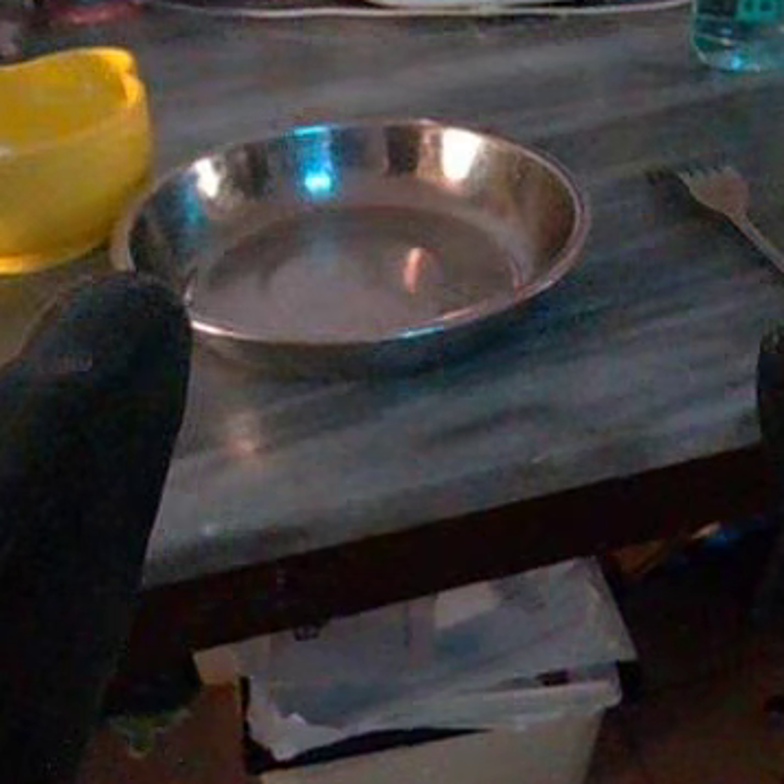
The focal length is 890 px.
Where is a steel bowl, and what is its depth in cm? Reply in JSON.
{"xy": [343, 249], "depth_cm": 33.3}
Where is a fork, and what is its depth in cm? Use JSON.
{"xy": [719, 185], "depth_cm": 35.8}
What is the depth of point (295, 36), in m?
0.583
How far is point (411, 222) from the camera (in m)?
0.345
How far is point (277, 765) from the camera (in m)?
0.651
